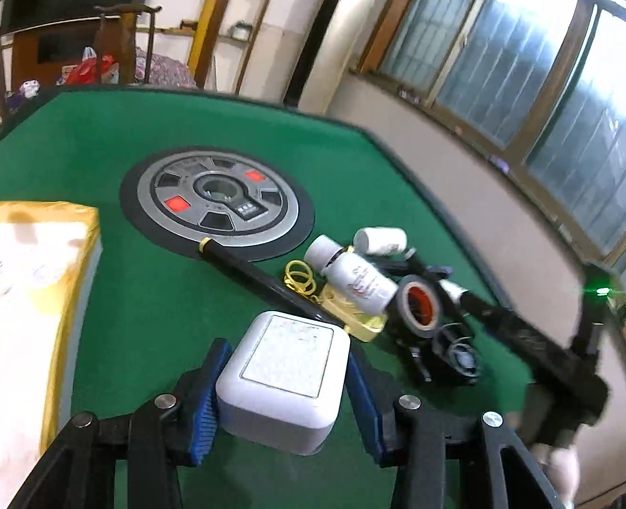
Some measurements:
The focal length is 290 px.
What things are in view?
Green table, white box, white bottle, tape roll, yellow case, black rod, gripper, window, chair
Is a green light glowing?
Yes, on the right
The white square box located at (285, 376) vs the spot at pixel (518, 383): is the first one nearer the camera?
Yes.
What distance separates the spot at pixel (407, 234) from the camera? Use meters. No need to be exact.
0.43
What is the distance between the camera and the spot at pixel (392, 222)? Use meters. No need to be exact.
0.44
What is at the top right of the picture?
Window
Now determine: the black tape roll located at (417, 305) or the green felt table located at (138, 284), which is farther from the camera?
black tape roll
